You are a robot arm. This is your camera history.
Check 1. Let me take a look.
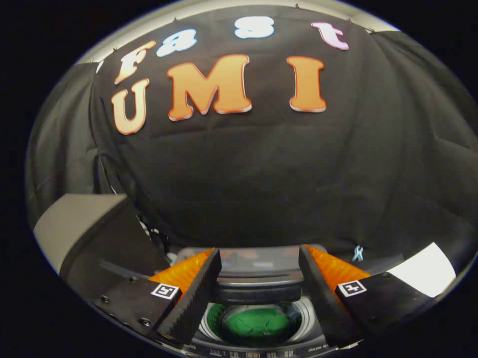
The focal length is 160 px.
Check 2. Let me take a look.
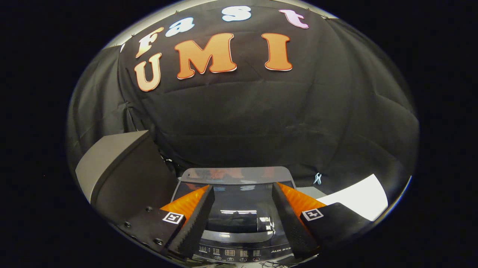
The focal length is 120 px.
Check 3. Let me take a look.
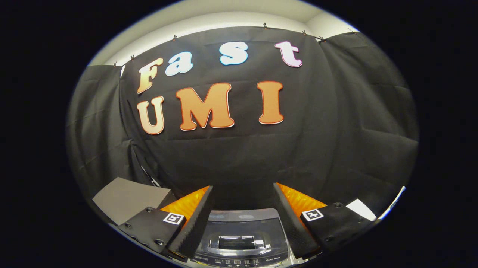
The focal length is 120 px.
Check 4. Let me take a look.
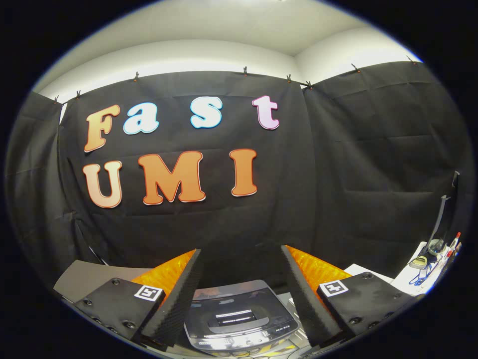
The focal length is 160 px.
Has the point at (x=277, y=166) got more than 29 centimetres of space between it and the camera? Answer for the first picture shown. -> Yes.
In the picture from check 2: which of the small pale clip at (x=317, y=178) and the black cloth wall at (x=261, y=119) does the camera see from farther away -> The small pale clip.
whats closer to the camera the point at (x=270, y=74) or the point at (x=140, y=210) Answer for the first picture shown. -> The point at (x=270, y=74).
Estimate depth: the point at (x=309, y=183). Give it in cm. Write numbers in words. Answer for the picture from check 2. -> One hundred seventeen centimetres.
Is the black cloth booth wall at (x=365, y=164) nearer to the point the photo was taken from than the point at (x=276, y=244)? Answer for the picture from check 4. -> Yes.
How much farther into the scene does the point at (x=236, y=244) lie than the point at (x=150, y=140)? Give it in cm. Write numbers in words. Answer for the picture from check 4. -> Eighteen centimetres.
